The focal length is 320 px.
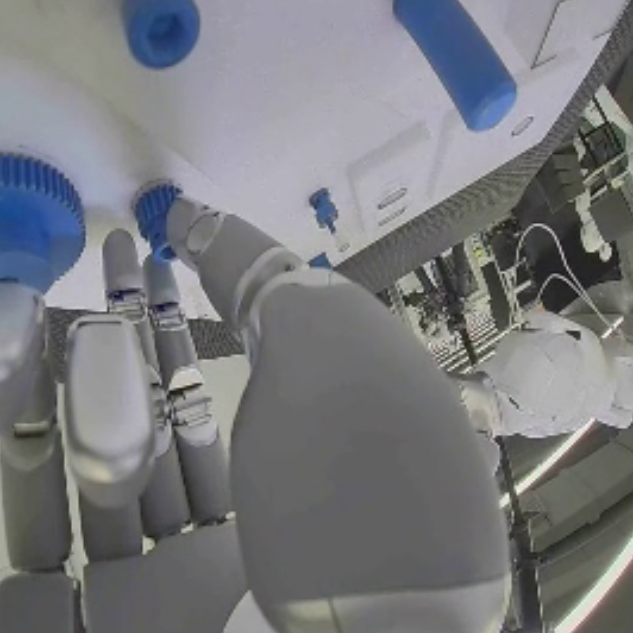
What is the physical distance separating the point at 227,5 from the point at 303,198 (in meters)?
0.129

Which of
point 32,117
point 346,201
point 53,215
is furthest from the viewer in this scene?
point 346,201

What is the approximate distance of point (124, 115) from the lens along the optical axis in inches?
3.10

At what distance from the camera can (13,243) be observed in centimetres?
6.6

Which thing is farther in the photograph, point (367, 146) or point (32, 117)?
point (367, 146)

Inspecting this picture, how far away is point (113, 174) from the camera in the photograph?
94mm

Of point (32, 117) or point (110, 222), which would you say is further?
point (110, 222)

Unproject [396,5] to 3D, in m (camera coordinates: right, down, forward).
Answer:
(0.027, -0.072, 0.078)

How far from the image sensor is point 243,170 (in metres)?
0.133

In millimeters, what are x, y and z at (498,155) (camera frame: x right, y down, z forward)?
(174, -118, 269)

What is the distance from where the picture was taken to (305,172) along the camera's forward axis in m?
0.164

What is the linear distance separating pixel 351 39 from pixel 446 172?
192 millimetres

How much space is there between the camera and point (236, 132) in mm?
108

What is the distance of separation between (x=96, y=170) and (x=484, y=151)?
0.909 feet

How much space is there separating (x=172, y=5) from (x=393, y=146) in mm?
158

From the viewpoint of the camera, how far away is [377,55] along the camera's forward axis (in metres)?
0.101

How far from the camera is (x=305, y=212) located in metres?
0.207
